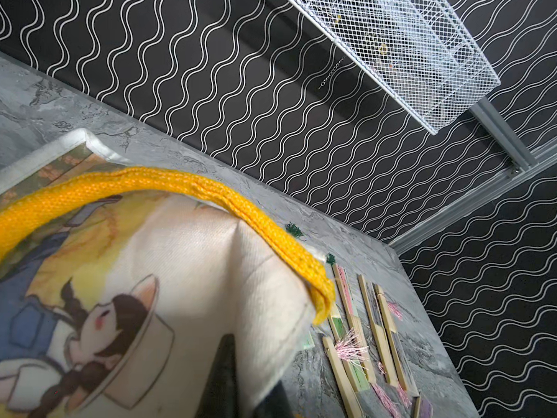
What depth would a depth sensor at the camera report for the point at <377, 62> in centimetres? 36.4
What depth would a depth sensor at the camera report for the point at <360, 265> in centimetres? 69.5
What depth would a depth sensor at the camera report for the point at <217, 43> in centimetres? 41.8
